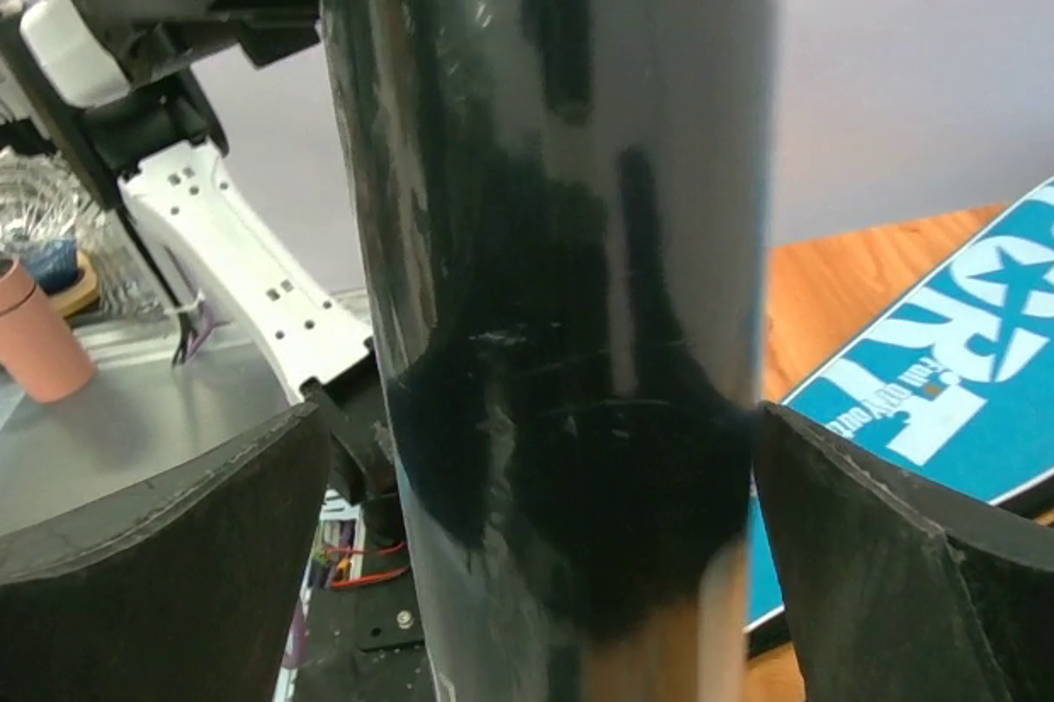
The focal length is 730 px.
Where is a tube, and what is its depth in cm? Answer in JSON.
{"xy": [553, 56], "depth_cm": 9.5}
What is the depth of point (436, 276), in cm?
11.0
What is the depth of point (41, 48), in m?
0.390
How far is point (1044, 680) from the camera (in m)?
0.064
